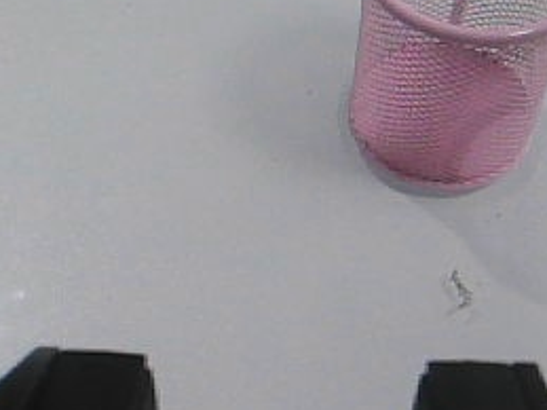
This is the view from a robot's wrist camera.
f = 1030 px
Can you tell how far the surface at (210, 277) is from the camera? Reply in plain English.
About 16.3 inches.

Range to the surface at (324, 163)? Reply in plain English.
The surface at (324, 163) sits about 17.4 inches away.

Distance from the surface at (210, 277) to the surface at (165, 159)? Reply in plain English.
Approximately 2.4 inches.

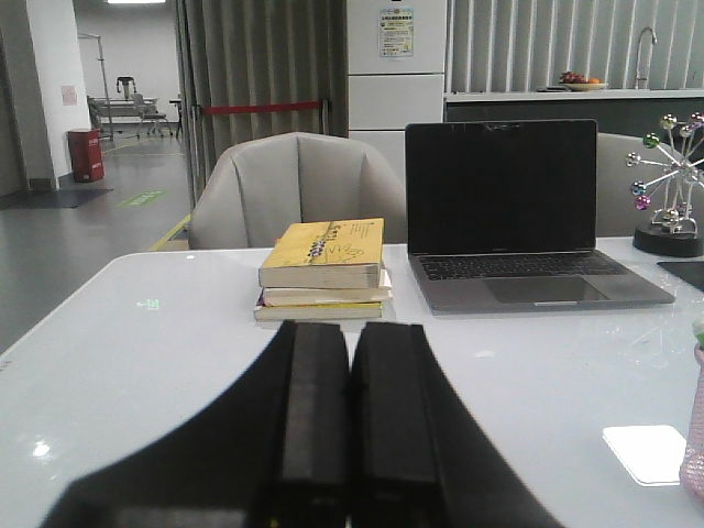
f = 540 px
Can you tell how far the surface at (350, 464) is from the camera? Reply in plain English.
About 3.0 inches.

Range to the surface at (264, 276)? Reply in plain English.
The surface at (264, 276) sits about 25.7 inches away.

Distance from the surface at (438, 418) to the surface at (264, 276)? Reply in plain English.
Approximately 22.8 inches.

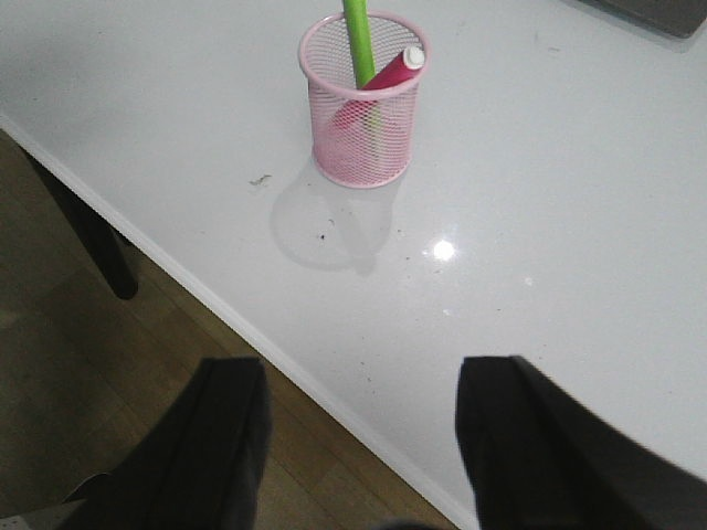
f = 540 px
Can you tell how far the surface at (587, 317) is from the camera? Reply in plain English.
About 14.7 inches.

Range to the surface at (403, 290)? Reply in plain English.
The surface at (403, 290) sits about 15.1 inches away.

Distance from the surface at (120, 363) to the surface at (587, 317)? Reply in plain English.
Approximately 42.2 inches.

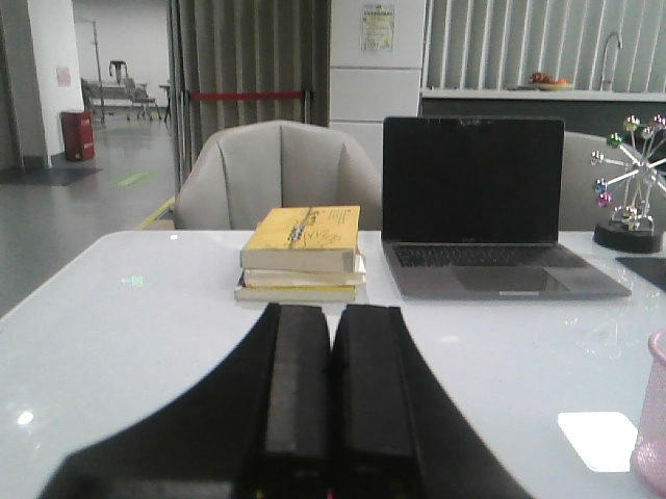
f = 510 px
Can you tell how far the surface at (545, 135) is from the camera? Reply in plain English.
About 33.3 inches.

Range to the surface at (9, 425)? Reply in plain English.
The surface at (9, 425) sits about 16.5 inches away.

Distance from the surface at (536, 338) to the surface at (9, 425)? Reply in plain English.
Approximately 20.2 inches.

